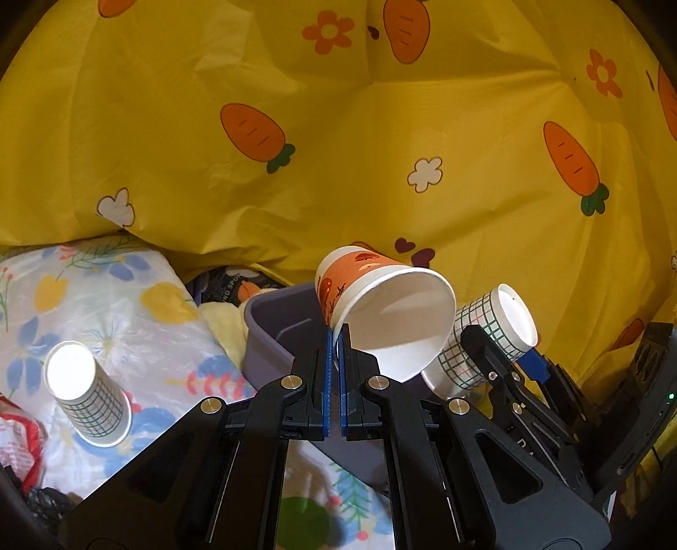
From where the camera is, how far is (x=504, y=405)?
0.294 feet

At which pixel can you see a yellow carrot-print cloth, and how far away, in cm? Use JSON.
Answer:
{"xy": [339, 148], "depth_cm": 46.1}

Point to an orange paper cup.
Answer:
[372,296]

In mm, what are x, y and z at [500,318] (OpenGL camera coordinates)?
(100, -30, -130)

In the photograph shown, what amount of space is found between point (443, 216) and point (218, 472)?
42.6cm

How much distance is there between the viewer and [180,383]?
20.0 cm

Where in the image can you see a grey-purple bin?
[271, 334]

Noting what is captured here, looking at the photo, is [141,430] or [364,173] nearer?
[141,430]

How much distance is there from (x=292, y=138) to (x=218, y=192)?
6.40 inches

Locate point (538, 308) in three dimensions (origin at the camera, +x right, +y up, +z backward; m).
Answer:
(0.348, -0.067, -0.337)

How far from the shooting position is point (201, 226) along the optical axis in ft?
1.30

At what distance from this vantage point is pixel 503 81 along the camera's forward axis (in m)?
0.27

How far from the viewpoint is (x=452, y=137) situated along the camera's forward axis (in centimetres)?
35.8

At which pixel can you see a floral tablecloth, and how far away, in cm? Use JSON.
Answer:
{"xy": [127, 305], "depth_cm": 22.2}

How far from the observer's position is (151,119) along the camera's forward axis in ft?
0.76

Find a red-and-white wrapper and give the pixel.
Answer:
[17, 444]

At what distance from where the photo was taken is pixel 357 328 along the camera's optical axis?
15.8cm

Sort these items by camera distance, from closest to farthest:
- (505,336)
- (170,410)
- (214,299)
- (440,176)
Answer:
(505,336) → (170,410) → (440,176) → (214,299)

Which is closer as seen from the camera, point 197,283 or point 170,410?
point 170,410

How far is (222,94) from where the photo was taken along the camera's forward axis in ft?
0.97

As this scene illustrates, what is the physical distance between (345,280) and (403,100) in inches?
16.85

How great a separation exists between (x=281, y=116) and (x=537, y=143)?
1.401 feet
